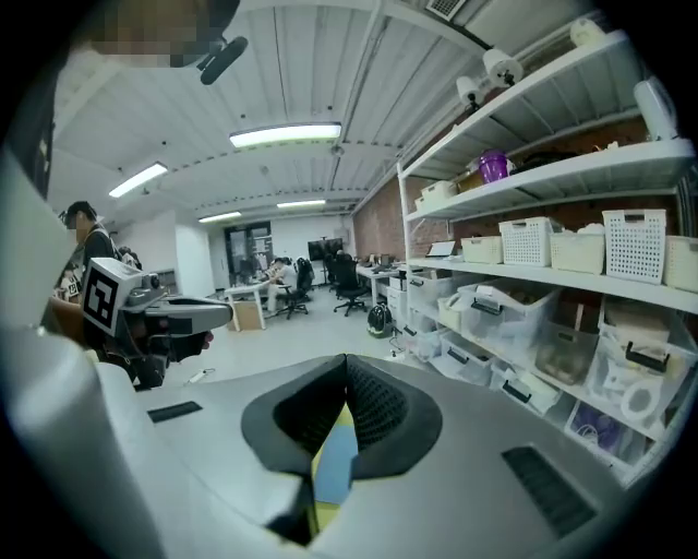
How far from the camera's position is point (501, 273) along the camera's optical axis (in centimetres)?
67.2

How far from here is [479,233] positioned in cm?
133.6

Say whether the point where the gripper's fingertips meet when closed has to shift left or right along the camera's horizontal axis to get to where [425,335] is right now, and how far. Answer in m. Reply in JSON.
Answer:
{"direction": "right", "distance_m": 0.647}

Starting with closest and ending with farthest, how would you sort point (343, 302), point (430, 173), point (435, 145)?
point (435, 145), point (430, 173), point (343, 302)

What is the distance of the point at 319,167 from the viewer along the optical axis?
2.949 meters

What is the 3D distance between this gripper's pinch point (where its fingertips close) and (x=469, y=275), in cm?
145.0

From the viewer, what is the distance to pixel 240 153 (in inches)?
76.70

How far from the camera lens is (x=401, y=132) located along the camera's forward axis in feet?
6.448

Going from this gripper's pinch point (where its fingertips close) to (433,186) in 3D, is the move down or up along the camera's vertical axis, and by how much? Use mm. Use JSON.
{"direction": "up", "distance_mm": 736}

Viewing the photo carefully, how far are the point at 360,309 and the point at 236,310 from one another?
7.900ft

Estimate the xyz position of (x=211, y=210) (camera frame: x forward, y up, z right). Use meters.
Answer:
(3.739, 1.916, -3.936)

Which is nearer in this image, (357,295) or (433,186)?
(433,186)

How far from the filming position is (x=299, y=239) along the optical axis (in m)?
5.275

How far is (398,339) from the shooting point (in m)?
2.061

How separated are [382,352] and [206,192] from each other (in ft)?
15.565

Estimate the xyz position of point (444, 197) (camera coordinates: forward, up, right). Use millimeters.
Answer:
(1005, 564, 674)

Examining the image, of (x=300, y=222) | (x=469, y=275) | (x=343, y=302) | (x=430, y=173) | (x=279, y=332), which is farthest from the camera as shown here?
(x=300, y=222)

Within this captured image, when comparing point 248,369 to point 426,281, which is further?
point 248,369

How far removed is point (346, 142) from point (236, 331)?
3.765 meters

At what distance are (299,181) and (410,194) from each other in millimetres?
2564

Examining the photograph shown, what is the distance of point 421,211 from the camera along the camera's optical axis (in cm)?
127.7

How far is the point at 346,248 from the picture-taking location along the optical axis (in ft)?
18.291

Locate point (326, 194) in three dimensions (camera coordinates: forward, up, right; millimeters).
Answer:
(4252, 2257, -604)

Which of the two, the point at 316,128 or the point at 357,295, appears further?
the point at 357,295

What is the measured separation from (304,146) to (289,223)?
3273 mm

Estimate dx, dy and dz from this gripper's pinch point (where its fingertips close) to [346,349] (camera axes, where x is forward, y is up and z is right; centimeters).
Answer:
(187.1, -86.1, -2.3)

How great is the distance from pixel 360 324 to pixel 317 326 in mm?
722
